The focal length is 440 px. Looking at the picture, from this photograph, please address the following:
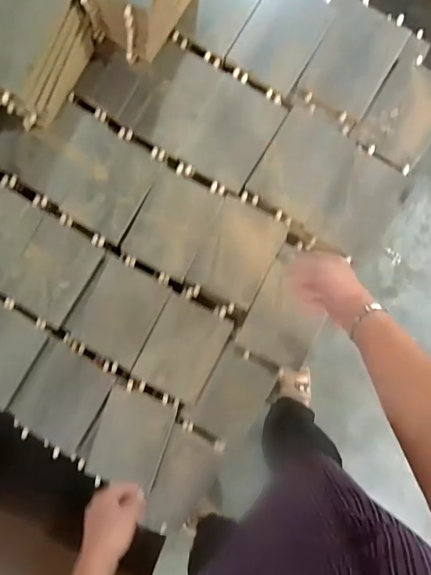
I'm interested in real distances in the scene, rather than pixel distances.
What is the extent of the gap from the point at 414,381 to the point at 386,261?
0.95 meters

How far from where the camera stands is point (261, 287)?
733 millimetres

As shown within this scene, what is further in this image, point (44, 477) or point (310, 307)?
point (44, 477)

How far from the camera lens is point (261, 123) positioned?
749 millimetres

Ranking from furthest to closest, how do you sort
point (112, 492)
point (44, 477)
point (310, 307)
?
1. point (44, 477)
2. point (310, 307)
3. point (112, 492)

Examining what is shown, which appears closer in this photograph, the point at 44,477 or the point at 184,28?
the point at 184,28

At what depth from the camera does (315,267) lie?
54.9cm

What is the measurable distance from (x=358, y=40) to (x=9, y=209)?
63.1 cm

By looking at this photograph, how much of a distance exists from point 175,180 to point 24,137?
266 mm

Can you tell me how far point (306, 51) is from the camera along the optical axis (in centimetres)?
73.9

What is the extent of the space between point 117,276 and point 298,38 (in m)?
0.48

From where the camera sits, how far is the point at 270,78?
74.7cm

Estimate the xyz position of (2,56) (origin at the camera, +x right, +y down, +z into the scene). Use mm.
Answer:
(-303, -326, 653)

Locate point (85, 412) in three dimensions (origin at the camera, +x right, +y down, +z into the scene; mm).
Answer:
(-227, 217, 751)

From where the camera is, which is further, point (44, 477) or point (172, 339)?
point (44, 477)

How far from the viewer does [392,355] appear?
414mm

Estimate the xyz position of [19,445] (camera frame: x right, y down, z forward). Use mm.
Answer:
(-610, 495, 1340)

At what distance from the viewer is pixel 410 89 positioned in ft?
2.45

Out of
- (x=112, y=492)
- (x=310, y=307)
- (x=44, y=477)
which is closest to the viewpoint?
(x=112, y=492)

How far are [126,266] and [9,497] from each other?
3.238ft

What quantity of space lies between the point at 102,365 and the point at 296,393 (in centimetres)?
62.3

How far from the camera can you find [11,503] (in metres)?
1.29

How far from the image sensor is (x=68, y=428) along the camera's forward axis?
75.4 cm
